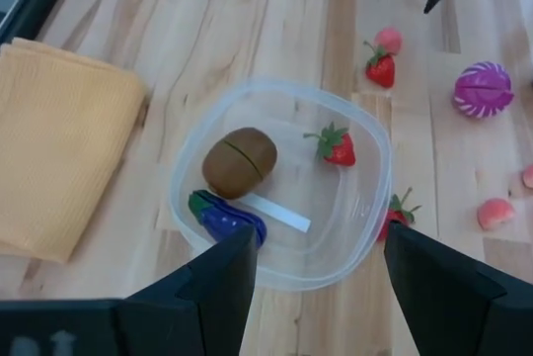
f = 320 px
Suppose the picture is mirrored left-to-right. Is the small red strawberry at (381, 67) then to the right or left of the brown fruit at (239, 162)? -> left
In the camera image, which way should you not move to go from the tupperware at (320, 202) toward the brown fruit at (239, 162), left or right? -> right
